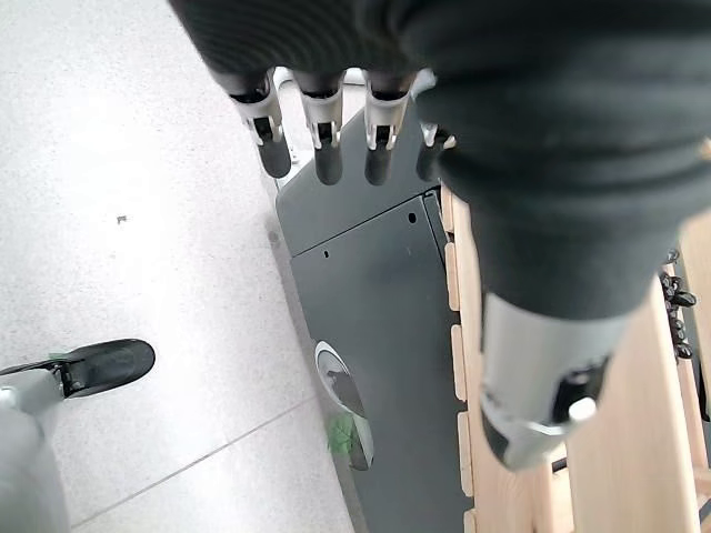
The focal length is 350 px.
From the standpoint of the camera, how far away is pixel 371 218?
0.36 m

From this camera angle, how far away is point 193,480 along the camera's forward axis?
0.56m

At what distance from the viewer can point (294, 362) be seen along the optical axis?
66.2 centimetres

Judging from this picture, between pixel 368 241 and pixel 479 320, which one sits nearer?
pixel 479 320

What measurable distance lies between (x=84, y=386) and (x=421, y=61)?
0.60m

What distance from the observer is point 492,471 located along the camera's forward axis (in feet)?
0.65

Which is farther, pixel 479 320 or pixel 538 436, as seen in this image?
pixel 479 320

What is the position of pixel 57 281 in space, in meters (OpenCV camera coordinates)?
(-0.450, -0.007, 0.511)

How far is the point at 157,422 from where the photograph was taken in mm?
544

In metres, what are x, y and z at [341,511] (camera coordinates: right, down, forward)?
(-0.042, 0.432, 0.667)

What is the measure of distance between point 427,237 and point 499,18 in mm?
255

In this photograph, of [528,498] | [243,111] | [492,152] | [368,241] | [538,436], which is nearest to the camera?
[492,152]

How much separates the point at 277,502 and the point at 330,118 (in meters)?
0.66

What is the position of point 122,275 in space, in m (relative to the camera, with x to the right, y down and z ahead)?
(-0.380, -0.016, 0.550)

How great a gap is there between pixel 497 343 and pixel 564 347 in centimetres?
1.3

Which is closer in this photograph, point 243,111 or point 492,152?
point 492,152

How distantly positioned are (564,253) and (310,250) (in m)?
0.48

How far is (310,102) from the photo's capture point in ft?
0.46

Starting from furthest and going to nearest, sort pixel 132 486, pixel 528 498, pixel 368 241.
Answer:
1. pixel 132 486
2. pixel 368 241
3. pixel 528 498

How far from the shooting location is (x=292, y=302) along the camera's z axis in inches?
26.70

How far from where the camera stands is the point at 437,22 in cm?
5.1

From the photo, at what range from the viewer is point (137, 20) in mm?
618

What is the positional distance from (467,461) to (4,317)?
0.62 meters
